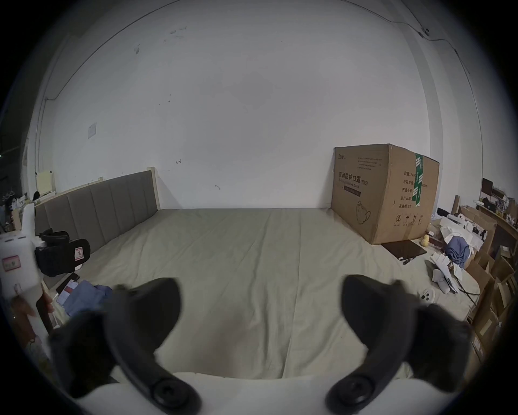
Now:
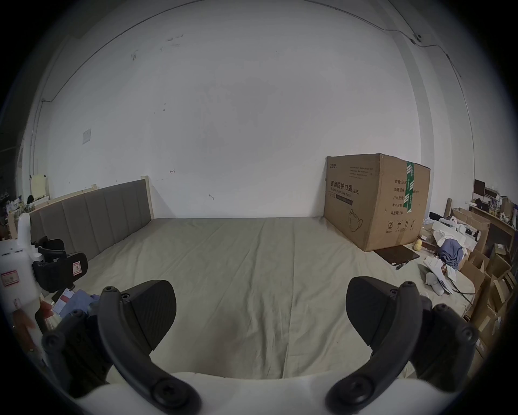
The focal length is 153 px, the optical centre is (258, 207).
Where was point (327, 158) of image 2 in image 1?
[335, 148]
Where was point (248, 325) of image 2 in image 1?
[251, 317]
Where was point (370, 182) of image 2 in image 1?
[378, 174]
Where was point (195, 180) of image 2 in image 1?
[201, 170]
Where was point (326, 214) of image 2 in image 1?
[333, 206]
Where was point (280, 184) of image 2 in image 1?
[287, 174]
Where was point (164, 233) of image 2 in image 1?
[170, 223]
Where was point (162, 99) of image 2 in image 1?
[166, 90]
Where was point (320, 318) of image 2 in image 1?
[325, 311]
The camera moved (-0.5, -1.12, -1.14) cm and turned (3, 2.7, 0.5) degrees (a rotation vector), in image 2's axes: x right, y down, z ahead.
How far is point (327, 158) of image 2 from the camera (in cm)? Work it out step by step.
In image 1: (335, 148)
Lens distortion: too large to triangulate
Depth ≈ 112.0 cm
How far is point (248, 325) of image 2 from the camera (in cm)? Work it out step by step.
In image 1: (251, 317)
Lens distortion: too large to triangulate
Depth ≈ 32.7 cm
